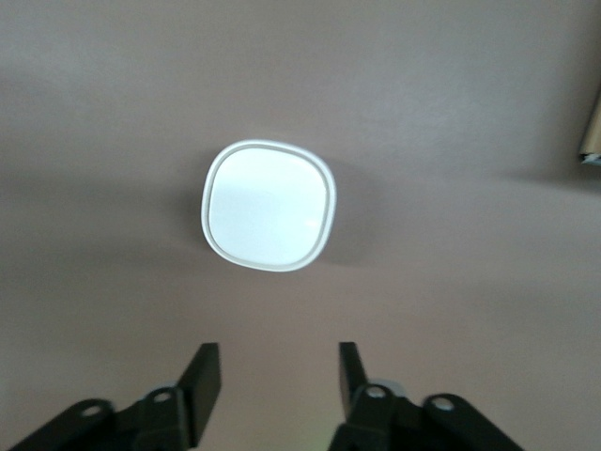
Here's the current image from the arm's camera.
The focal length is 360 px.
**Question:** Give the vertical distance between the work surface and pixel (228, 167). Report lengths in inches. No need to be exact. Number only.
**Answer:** 5

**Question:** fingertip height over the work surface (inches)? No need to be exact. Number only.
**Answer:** 14

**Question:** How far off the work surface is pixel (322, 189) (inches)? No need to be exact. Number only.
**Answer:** 5

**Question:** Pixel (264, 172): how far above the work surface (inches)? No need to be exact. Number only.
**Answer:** 5

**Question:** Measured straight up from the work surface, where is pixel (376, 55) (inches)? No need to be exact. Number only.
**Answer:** 0

